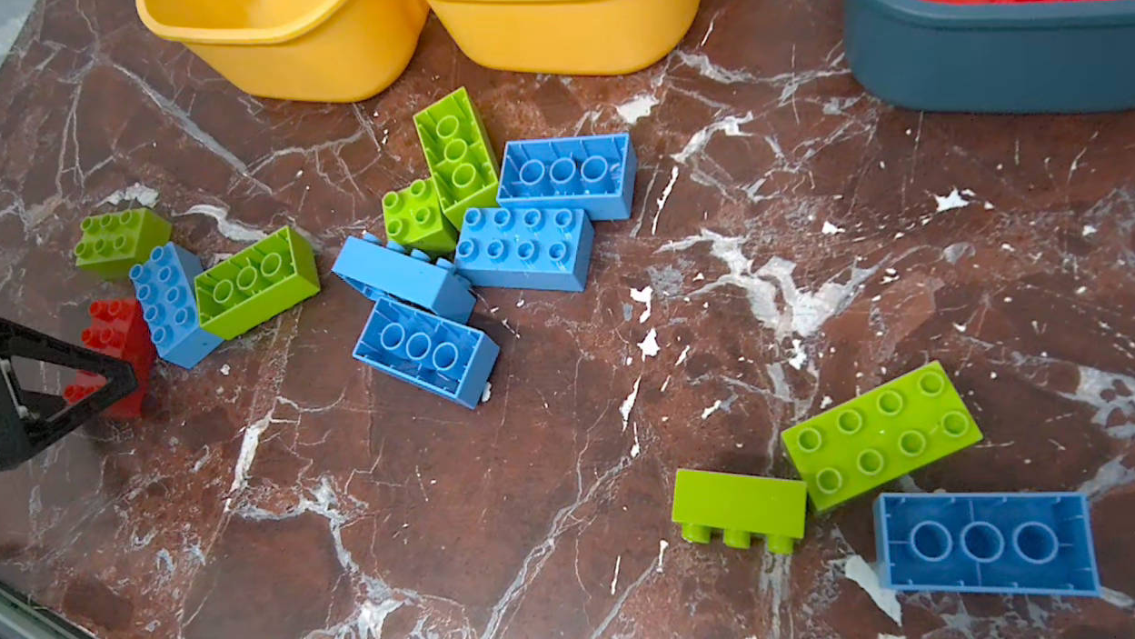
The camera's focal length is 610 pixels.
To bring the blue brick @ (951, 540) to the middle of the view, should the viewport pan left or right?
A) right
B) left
A
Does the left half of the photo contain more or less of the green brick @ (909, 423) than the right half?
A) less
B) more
A
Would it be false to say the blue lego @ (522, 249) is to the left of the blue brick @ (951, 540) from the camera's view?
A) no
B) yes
A
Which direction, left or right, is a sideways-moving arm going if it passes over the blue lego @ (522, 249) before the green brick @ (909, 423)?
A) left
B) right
B
